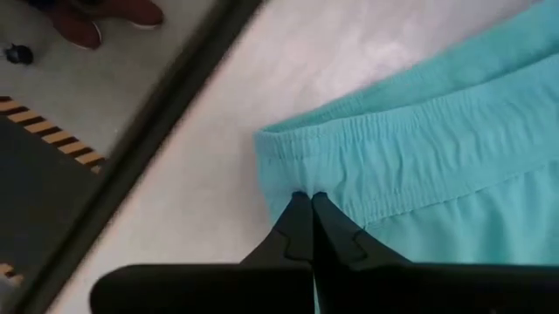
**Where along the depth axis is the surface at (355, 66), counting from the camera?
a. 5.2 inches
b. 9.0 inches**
a

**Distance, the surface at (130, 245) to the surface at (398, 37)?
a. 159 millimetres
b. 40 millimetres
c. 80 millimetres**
a

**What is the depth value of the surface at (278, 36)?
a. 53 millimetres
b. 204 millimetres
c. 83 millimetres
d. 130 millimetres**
d

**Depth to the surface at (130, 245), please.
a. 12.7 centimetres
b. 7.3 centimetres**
a

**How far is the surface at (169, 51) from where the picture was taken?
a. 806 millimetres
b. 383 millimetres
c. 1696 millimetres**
a

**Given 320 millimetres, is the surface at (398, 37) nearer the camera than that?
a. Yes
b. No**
a

